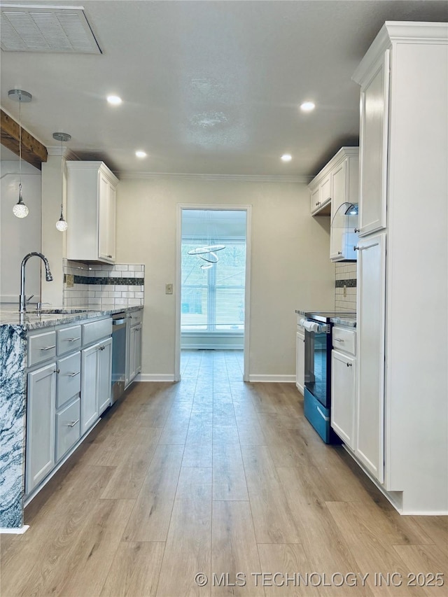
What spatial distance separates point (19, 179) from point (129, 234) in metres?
1.25

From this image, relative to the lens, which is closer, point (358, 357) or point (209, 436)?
point (358, 357)

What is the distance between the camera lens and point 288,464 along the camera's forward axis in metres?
2.42

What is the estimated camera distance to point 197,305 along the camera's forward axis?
7789 mm

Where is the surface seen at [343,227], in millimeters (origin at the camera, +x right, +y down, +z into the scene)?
(986, -584, 3186)

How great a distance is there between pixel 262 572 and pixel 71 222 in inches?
135

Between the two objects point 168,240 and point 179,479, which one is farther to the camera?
point 168,240

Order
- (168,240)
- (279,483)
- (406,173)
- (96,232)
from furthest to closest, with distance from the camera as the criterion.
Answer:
(168,240), (96,232), (279,483), (406,173)

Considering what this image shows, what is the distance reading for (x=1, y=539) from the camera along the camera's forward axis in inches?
64.9

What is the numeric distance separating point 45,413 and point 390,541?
5.60ft

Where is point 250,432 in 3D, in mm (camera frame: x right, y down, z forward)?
(206, 1030, 2955)

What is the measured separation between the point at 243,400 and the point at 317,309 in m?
1.48

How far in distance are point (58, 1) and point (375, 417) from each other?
8.40 feet

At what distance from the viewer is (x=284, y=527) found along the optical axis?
5.77ft

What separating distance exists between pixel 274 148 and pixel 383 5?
1847mm

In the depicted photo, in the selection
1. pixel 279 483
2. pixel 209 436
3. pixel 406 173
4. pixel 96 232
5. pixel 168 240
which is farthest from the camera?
pixel 168 240

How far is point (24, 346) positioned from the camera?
5.65ft

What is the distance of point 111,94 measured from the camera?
2.71 metres

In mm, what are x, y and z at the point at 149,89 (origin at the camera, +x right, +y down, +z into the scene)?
(-507, -1423, 2623)

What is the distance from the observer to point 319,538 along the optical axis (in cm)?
167

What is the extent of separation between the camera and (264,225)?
15.0ft

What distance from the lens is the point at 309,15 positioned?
1917mm

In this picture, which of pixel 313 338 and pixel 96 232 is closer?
pixel 313 338
